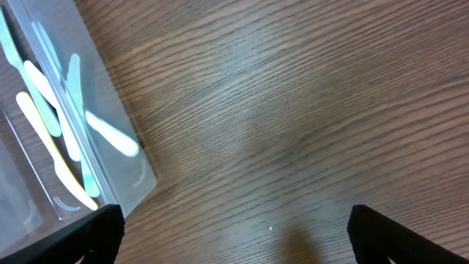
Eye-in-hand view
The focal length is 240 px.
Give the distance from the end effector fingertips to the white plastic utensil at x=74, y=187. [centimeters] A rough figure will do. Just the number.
29
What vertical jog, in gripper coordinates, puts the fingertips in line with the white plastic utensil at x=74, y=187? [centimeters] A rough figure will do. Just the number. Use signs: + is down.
12
